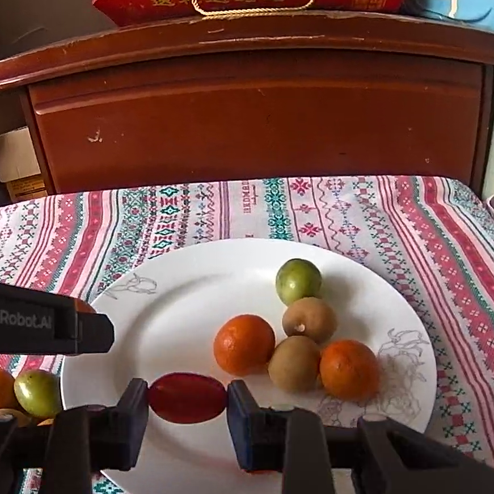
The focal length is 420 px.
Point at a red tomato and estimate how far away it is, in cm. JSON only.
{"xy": [188, 397], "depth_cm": 13.4}
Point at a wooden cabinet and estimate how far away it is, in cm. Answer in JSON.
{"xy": [248, 107], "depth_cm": 34.0}
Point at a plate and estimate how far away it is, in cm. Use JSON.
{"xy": [168, 317], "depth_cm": 26.2}
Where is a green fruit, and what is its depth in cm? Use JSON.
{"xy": [37, 391], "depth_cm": 21.0}
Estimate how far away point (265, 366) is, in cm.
22.2
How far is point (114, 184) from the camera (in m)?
0.406
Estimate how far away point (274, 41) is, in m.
0.288
